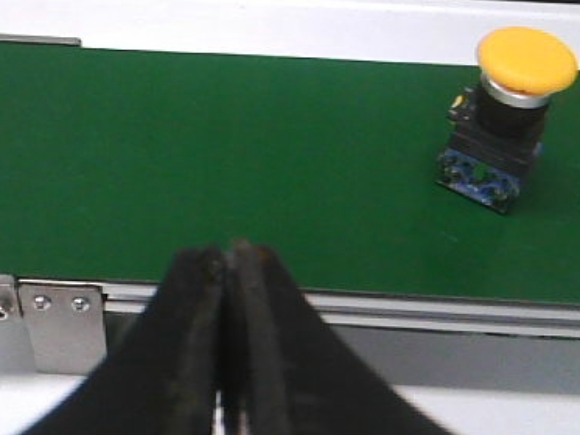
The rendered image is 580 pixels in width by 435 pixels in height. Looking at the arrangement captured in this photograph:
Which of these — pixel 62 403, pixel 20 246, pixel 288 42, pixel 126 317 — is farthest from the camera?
pixel 288 42

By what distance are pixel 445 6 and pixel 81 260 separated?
1.177ft

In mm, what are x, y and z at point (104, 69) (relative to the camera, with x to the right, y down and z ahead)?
(-93, -74, 373)

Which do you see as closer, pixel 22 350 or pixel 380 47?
pixel 22 350

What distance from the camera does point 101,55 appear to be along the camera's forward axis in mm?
379

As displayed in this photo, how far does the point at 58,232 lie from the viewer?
308 millimetres

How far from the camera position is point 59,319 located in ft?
1.004

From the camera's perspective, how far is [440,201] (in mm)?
342

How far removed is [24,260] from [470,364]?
0.683 feet

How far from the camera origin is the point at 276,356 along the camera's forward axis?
86 millimetres

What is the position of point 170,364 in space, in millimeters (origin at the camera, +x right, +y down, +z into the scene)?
(-13, 16, 84)

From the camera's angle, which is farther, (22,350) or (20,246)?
(22,350)

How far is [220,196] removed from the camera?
1.085 feet

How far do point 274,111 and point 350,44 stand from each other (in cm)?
17.2

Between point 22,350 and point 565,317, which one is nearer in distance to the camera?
point 565,317

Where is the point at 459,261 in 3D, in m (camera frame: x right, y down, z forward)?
(0.068, 0.017, 0.322)

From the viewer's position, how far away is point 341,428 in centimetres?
7.3

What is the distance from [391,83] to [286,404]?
0.329m

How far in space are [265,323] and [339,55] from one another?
0.437 metres

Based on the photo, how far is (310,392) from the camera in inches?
3.12

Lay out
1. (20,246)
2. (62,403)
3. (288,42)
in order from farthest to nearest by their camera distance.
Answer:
(288,42) > (20,246) > (62,403)

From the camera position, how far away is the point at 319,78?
387 millimetres

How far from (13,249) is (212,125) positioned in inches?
4.30
